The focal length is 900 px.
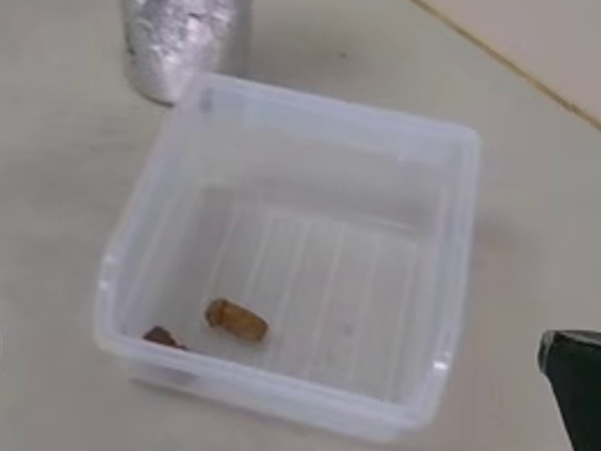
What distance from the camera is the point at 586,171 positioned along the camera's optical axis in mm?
362

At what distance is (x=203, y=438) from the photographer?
0.268 metres

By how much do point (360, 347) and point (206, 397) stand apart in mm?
53

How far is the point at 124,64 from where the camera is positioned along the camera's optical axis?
38.1cm

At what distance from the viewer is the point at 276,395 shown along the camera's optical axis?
0.270 metres

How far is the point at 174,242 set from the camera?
31.2 centimetres

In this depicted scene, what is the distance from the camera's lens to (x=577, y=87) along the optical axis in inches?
15.66

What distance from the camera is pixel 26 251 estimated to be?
0.308 m

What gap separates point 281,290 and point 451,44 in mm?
161

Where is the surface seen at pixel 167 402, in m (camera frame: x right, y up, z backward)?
(-0.041, -0.055, -0.275)

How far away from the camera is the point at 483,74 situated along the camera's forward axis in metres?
0.398

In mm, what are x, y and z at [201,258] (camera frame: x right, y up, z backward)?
(-35, -12, -313)

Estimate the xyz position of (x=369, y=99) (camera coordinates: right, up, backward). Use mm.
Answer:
(27, 51, -379)

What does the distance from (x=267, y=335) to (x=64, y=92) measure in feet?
0.473

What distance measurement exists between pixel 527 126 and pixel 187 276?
0.157 meters

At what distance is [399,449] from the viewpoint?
0.898 ft
